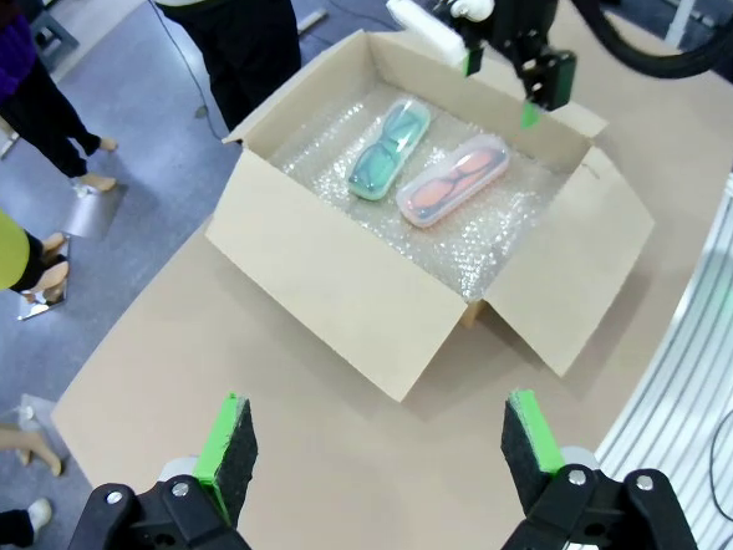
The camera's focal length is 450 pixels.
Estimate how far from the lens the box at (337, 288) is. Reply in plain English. I'd estimate 48.4 cm.
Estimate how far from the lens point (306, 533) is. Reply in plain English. I'd estimate 45.1 cm.
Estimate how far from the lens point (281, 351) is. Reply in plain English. I'd estimate 53.8 cm.
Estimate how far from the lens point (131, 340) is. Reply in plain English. I'd estimate 57.4 cm.
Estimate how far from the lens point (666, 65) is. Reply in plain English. I'd estimate 26.5 cm.
